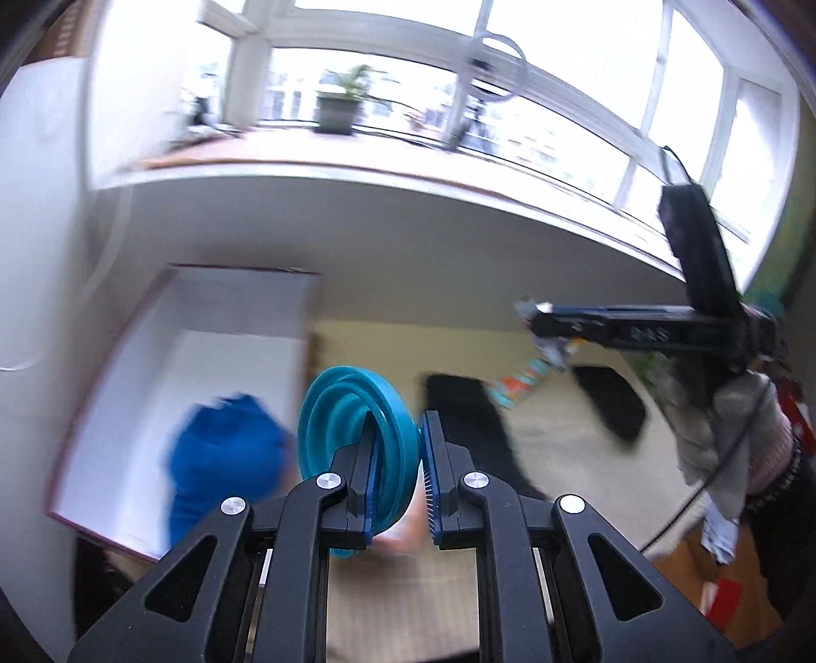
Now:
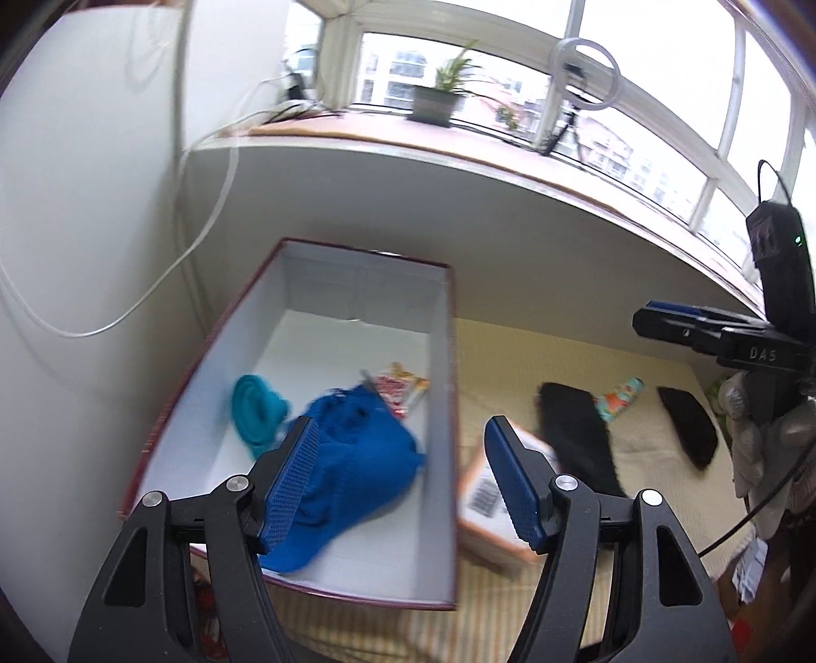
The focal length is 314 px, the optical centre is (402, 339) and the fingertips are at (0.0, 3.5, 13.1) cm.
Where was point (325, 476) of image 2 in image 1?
[199, 475]
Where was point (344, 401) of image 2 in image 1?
[225, 409]
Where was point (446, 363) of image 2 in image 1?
[300, 364]
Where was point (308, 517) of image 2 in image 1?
[195, 514]
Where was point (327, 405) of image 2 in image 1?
[208, 413]
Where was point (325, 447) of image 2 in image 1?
[199, 451]
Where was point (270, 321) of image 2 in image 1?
[166, 343]
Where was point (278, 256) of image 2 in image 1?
[170, 282]
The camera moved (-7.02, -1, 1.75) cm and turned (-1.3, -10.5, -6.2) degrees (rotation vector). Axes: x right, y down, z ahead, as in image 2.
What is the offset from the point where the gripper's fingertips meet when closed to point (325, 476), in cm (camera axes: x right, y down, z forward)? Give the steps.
Same point in image 1: (199, 475)
Lens distortion: too large to triangulate
Estimated depth ≈ 19.9 cm
Right of the camera ≈ -5.3 cm
Down from the camera ≈ 9.5 cm
From the fingertips = (right, down, depth) - fingertips = (-5.3, 9.5, 19.9) - (0.0, 3.5, 13.1) = (-5.3, 6.0, 6.8) cm
Between the fingers? no
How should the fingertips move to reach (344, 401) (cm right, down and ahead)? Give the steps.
Same point in image 1: (225, 409)
Lens distortion: too large to triangulate
Estimated depth ≈ 26.4 cm
Right of the camera ≈ -5.0 cm
Down from the camera ≈ 5.3 cm
From the fingertips = (right, down, depth) - fingertips = (-5.0, 5.3, 26.4) - (0.0, 3.5, 13.1) = (-5.0, 1.8, 13.3) cm
Between the fingers? no
